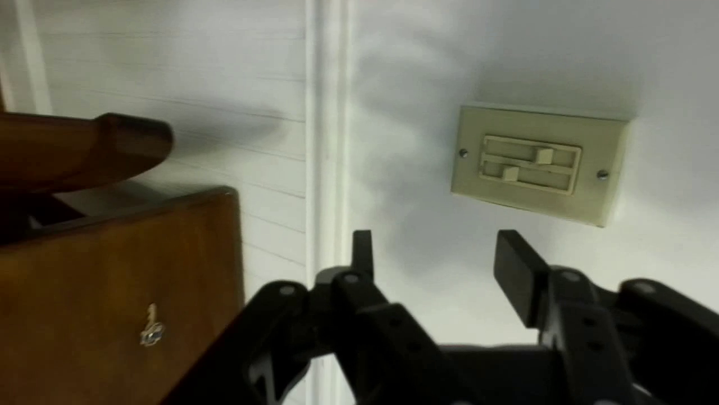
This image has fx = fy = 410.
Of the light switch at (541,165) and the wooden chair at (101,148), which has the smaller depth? the wooden chair
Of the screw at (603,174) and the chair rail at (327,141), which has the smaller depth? the screw
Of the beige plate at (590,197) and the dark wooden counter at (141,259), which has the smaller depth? the beige plate
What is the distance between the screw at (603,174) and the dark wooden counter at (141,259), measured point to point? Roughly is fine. 18 inches
